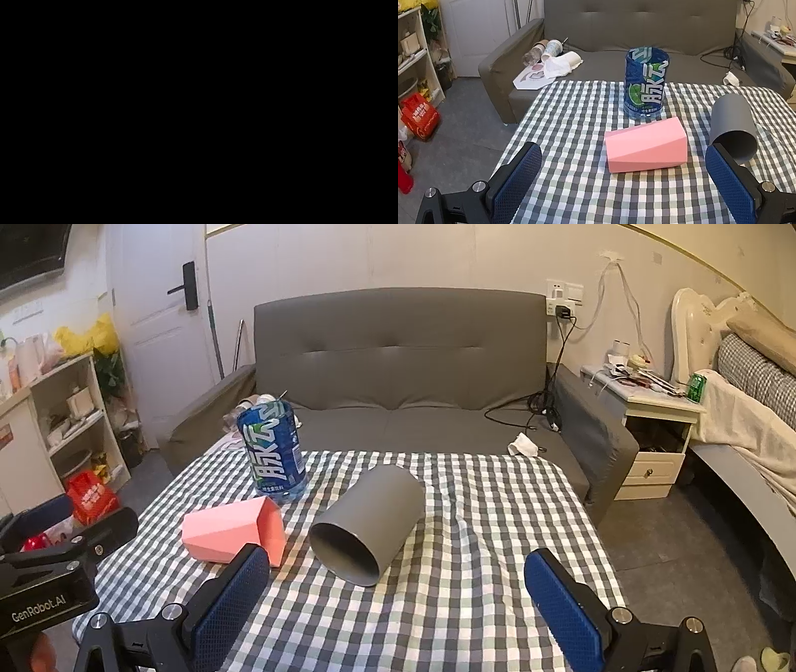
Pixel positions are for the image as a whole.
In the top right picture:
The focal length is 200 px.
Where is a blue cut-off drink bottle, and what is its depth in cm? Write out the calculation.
Location: (647, 83)
Edge pixels: (624, 82), (664, 85)
Size in the image = √((664 - 624)² + (85 - 82)²) = 40 px
Physical size ≈ 6.2 cm
Distance = focal length · physical size / size in the image = 200 · 6.2 / 40 = 31.0 cm
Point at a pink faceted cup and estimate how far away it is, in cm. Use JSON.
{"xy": [647, 146], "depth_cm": 22.1}
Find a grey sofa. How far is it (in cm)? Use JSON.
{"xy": [630, 34], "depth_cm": 109.1}
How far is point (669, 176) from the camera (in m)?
0.239
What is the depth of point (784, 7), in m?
1.033
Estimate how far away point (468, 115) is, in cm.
105.1
